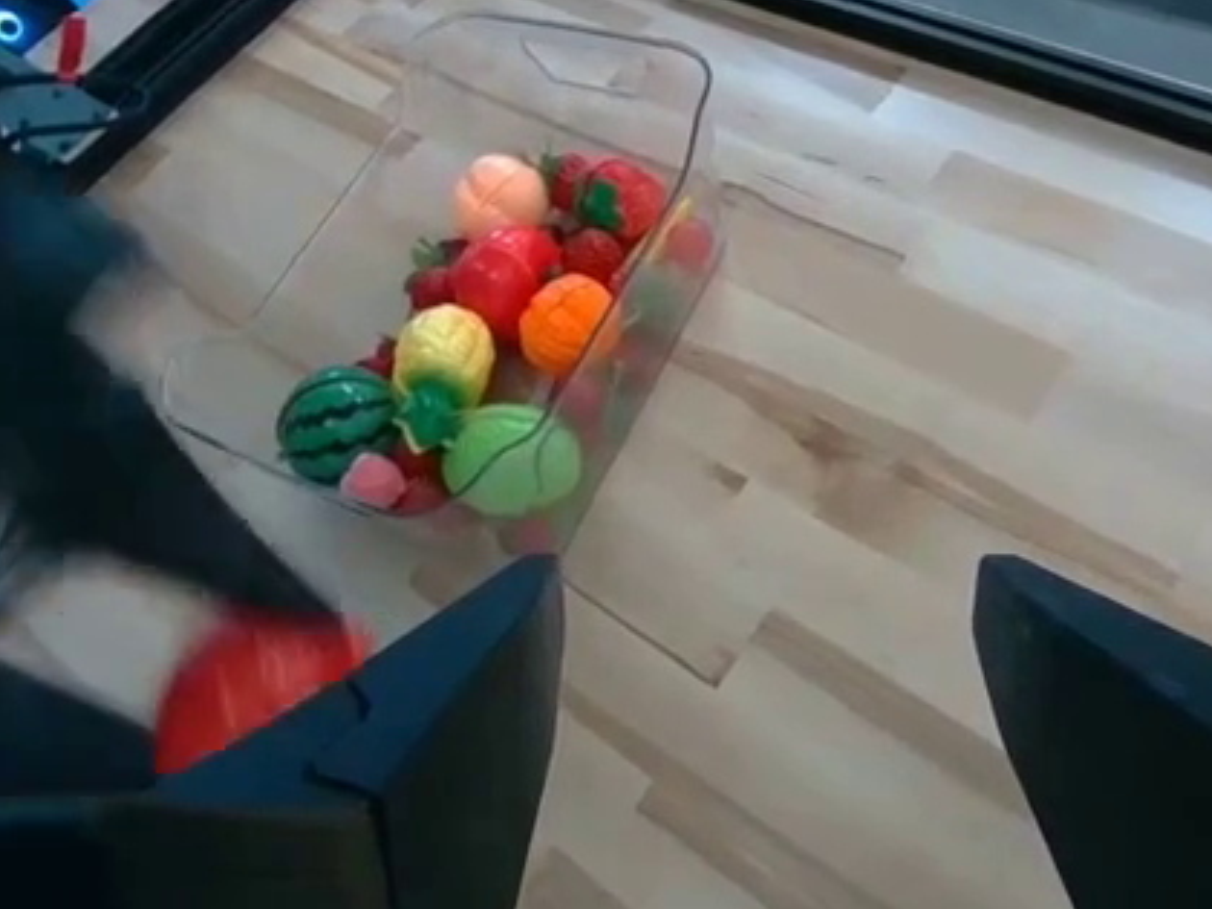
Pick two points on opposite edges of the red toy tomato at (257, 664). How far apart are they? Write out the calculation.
True size ≈ 4.9 cm
Edge pixels: (158, 726), (325, 623)
Size in the image = √((325 - 158)² + (726 - 623)²) = 196 px
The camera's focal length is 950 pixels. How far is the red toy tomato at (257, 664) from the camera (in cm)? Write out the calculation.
Depth = focal length × true size / size in the image = 950 × 4.9 / 196 = 23.8 cm
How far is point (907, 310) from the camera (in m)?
0.468
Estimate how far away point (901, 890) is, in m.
0.348
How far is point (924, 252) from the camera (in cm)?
48.1
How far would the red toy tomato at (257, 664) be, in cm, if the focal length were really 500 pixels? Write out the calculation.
Depth = focal length × true size / size in the image = 500 × 4.9 / 196 = 12.5 cm
